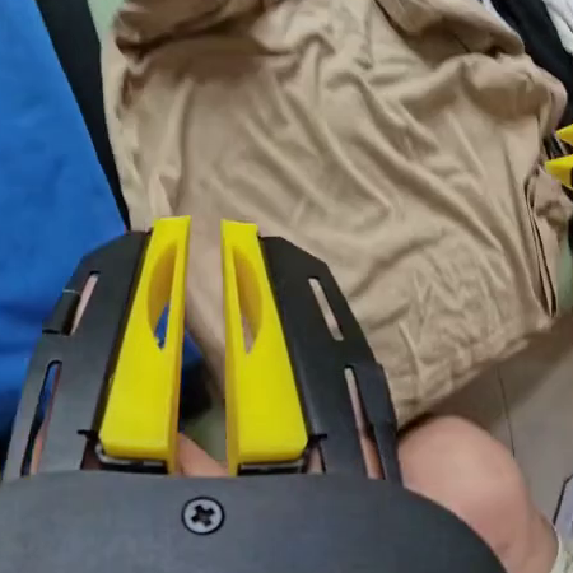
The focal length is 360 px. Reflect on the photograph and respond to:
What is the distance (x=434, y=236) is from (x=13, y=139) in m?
0.339

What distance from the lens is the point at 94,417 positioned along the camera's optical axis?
0.063 meters

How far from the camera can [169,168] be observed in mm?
246

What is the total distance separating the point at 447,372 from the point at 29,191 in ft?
1.185

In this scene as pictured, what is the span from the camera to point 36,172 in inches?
6.40

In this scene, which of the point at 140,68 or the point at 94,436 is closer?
the point at 94,436

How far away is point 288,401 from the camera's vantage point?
0.249ft

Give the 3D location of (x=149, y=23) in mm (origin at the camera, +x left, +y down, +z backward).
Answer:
(101, -210, -220)

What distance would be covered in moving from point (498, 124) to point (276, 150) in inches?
10.92

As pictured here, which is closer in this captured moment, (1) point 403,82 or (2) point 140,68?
(2) point 140,68

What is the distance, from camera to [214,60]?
26.2 centimetres

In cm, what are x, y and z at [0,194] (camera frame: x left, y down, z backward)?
(16.3, -5.1, -15.6)

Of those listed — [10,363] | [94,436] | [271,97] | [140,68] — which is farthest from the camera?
[271,97]

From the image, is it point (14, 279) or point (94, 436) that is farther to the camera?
point (14, 279)

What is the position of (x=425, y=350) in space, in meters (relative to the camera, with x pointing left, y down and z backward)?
(-0.125, 0.058, -0.309)

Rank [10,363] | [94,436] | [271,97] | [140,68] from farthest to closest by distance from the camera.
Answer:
[271,97]
[140,68]
[10,363]
[94,436]

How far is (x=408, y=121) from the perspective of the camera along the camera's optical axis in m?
0.314

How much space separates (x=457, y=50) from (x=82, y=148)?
16.66 inches

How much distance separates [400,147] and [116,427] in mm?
325

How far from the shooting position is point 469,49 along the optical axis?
1.157 feet

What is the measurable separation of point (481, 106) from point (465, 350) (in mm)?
261

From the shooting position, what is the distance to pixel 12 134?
0.159 m

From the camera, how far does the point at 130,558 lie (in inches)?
1.67
